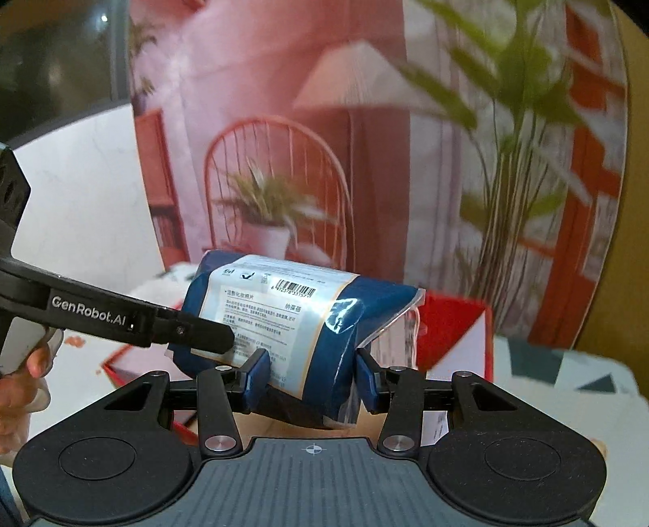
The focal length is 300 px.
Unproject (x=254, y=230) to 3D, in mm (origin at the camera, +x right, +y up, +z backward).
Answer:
(-145, 130, -736)

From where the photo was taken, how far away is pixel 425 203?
0.503 meters

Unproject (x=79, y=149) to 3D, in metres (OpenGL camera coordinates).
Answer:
(-0.914, 0.523, -0.834)

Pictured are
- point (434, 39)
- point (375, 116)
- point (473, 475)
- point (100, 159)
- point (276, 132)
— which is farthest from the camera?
point (100, 159)

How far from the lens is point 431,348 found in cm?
32.1

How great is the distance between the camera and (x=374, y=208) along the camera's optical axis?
0.559m

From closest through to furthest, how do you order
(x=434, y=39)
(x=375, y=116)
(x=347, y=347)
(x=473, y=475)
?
(x=473, y=475) < (x=347, y=347) < (x=434, y=39) < (x=375, y=116)

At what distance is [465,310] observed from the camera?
284 mm

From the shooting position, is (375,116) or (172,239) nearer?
(375,116)

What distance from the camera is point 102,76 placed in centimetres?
83.7

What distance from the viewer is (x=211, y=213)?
78.2 cm

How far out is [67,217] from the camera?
0.895 metres

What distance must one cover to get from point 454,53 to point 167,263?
106.1 cm

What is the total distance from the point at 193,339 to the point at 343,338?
2.93 inches

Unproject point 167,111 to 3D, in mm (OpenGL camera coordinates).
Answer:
(-412, 486, -683)

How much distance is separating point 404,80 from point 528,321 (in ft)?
1.642

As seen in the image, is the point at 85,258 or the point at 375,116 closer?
the point at 375,116

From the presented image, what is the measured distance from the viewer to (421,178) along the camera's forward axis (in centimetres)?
48.6

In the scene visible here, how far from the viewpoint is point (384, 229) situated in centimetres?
56.8

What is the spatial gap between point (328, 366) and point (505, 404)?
79 mm

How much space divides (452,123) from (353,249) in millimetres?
323

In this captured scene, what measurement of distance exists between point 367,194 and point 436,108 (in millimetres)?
211

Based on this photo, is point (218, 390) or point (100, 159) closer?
point (218, 390)
